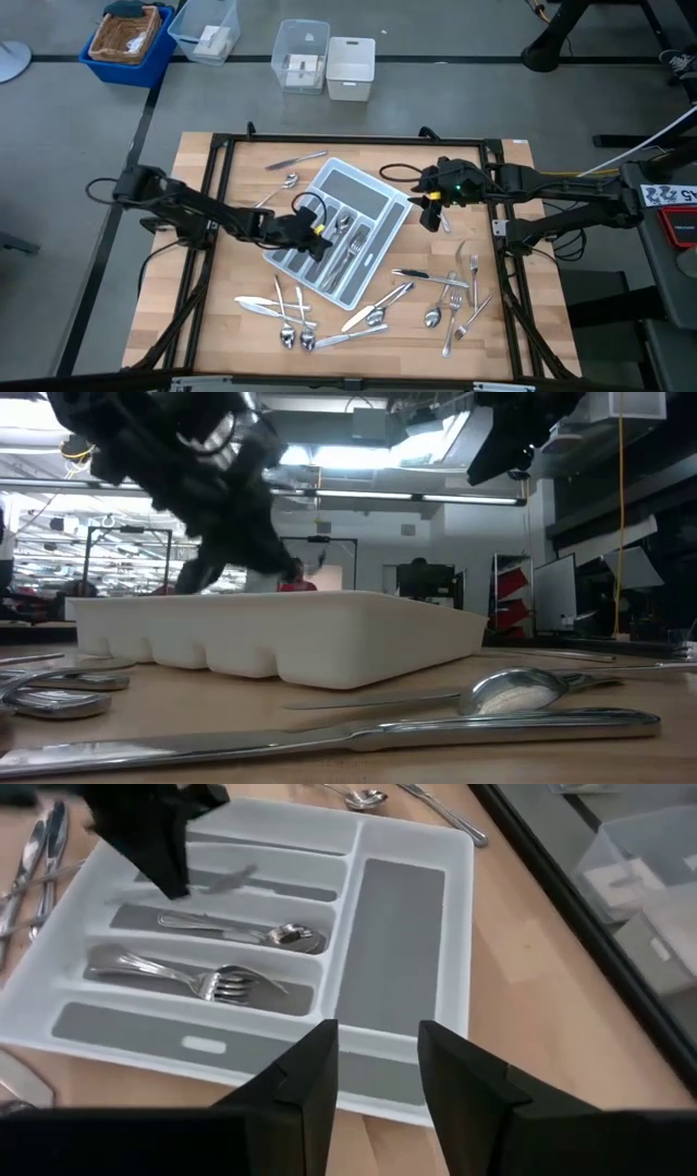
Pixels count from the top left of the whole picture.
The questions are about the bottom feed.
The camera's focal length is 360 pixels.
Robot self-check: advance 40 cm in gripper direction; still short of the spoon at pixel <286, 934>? nope
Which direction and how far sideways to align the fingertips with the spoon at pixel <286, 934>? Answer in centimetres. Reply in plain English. Roughly 7.3 cm left for the spoon at pixel <286, 934>.
